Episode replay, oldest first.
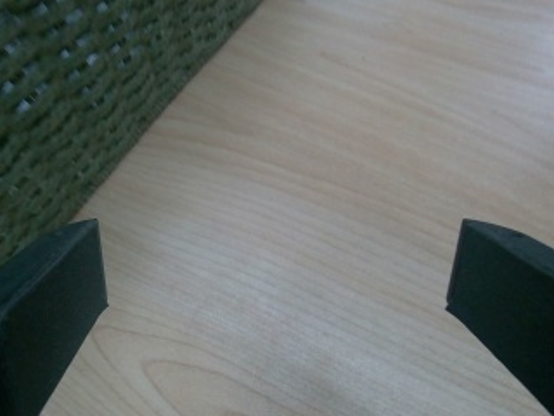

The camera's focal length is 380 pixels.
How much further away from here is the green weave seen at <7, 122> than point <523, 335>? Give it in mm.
Around 48 millimeters
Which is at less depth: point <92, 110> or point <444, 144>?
Point <92, 110>
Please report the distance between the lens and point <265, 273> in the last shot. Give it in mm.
Around 181 millimeters
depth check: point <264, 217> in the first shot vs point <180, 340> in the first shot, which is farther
Point <264, 217> in the first shot
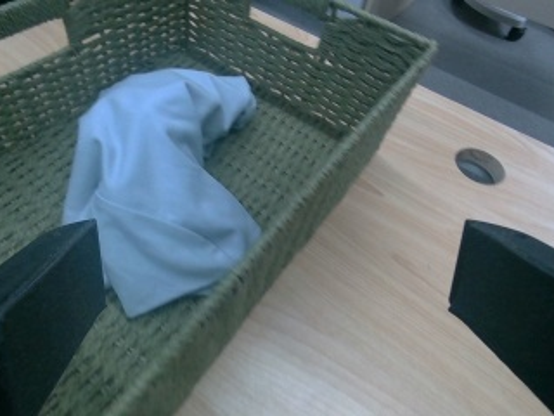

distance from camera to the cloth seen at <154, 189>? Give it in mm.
Around 236 millimeters
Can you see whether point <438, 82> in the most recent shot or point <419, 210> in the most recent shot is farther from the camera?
Point <438, 82> in the most recent shot
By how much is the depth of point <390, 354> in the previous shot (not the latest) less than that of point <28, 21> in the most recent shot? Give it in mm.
93 millimeters
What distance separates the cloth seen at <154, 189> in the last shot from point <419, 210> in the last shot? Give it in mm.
Around 237 millimeters
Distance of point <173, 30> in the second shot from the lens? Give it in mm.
Around 404 millimeters
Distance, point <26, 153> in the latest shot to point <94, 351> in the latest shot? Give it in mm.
Around 194 millimeters
